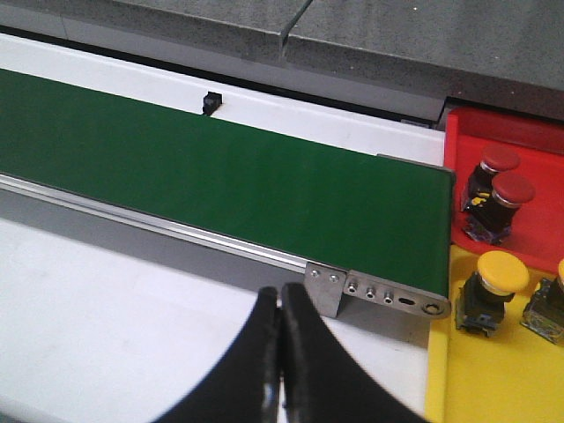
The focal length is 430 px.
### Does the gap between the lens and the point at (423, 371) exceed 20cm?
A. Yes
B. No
A.

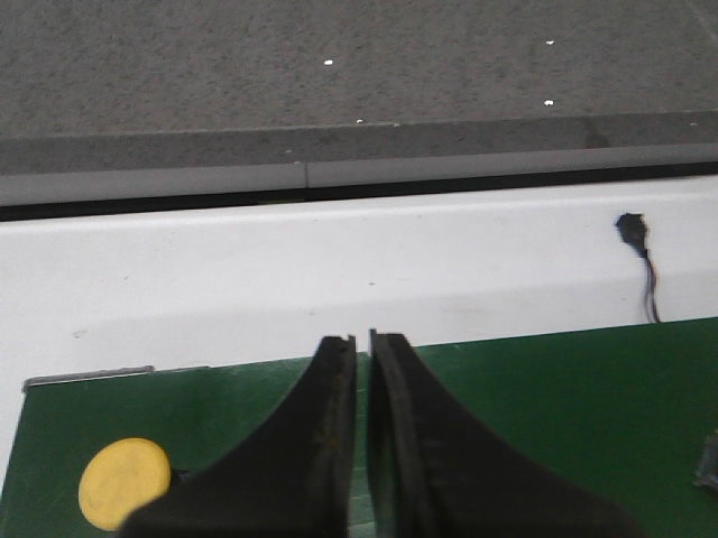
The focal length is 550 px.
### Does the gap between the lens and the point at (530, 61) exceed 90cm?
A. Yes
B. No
B.

